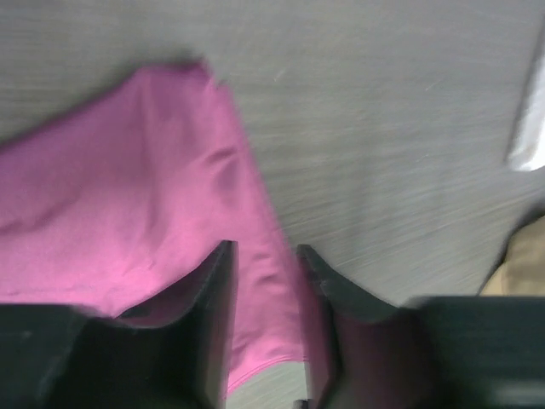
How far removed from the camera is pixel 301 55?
0.643ft

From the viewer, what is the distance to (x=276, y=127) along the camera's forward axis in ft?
0.672

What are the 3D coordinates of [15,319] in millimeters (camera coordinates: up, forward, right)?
(-11, 33, -26)

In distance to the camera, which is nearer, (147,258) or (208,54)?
(208,54)

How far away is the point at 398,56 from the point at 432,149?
10.2cm

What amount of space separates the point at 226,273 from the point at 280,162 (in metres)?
0.109

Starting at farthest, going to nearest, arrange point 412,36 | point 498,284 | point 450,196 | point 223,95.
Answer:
1. point 498,284
2. point 450,196
3. point 412,36
4. point 223,95

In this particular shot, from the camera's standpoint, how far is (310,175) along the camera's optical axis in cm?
23.4

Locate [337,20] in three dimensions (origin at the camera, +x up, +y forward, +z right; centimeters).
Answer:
(11.2, 20.0, 3.9)

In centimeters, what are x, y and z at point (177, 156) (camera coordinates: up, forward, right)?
(2.7, 17.7, -5.1)

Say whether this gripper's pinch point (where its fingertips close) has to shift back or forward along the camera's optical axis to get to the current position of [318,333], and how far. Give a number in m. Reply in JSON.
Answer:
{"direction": "back", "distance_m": 0.058}

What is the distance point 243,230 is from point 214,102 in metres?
0.084

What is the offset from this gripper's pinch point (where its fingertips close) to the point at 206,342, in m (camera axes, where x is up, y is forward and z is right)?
(-0.017, -0.064, -0.014)

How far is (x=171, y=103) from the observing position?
0.544 feet

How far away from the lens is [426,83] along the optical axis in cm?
26.5

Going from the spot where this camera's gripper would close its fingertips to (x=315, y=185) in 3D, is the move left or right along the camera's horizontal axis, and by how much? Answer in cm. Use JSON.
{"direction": "right", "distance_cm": 3.4}

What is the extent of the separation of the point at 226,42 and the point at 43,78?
8.4 centimetres

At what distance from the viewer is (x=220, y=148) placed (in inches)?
7.42

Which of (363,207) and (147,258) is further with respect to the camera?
(363,207)

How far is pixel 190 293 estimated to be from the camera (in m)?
0.087

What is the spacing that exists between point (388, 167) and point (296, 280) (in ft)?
0.396

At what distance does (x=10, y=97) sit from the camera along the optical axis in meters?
0.132

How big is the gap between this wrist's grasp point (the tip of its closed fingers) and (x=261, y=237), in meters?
0.081

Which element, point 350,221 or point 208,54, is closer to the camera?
point 208,54

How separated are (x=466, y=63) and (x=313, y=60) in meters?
0.167

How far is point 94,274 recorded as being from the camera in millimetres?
176

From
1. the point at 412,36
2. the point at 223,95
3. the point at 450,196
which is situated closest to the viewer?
the point at 223,95
